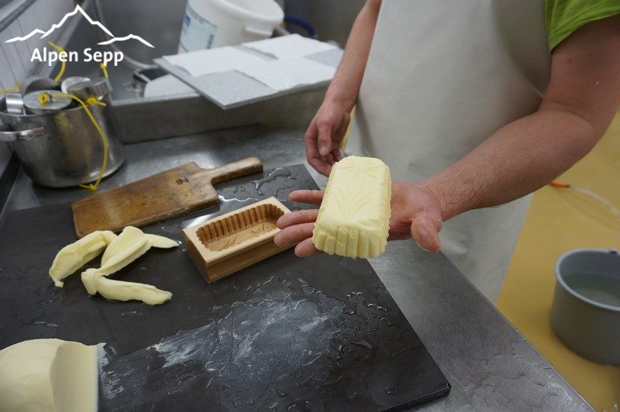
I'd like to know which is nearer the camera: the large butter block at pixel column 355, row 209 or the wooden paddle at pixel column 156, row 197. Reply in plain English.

Between the large butter block at pixel column 355, row 209 and the wooden paddle at pixel column 156, row 197, the one that comes first in depth is the large butter block.

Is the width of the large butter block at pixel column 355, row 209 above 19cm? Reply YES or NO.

NO

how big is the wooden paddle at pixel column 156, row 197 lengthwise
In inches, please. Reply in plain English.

The length of the wooden paddle at pixel column 156, row 197 is about 12.0in.

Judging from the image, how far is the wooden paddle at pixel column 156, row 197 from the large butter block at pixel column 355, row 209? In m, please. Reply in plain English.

The distance of the wooden paddle at pixel column 156, row 197 from the large butter block at pixel column 355, row 209 is about 0.371m.

